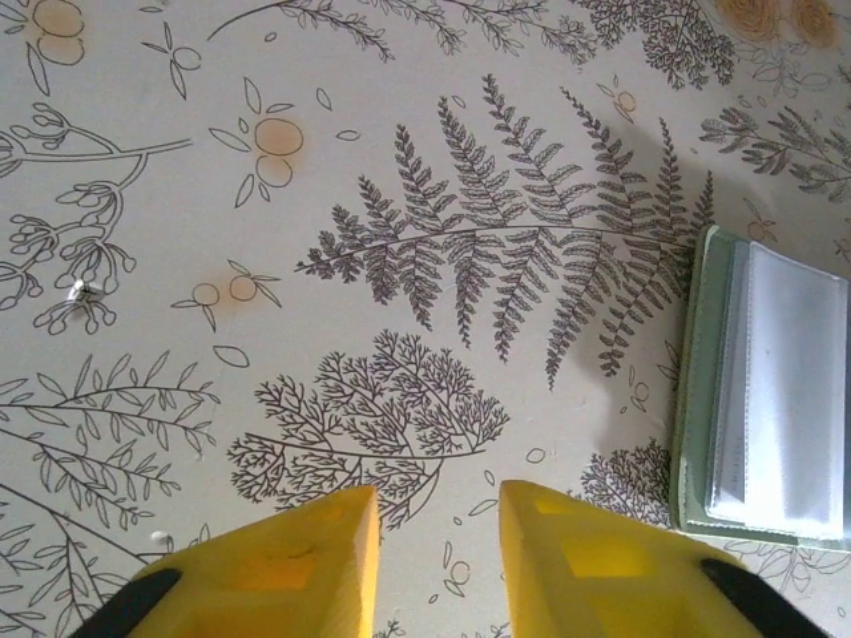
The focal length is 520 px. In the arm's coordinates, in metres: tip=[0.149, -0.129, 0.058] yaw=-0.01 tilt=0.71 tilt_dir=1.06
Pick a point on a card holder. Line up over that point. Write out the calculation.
Card holder: pixel (765, 399)
Going straight down, the gripper lands at: (371, 475)
Offset right in the image ≈ 0.135 m
Offset up in the image ≈ 0.017 m
Image right, in the arm's axes = (cos(yaw), sin(yaw)) = (cos(-0.01), sin(-0.01)) = (1.000, -0.010)
Image up, in the arm's axes = (-sin(yaw), cos(yaw)) = (0.010, 1.000)
Move = offset right × image right + offset up × image up = 0.135 × (1.000, -0.010) + 0.017 × (0.010, 1.000) = (0.135, 0.016) m
Target = tip + move = (0.149, -0.129) + (0.135, 0.016) = (0.284, -0.113) m
Length of the move = √(0.135² + 0.016²) = 0.136 m
Lined up before moving (within 0.02 m)? 0.136 ≥ 0.02, so no
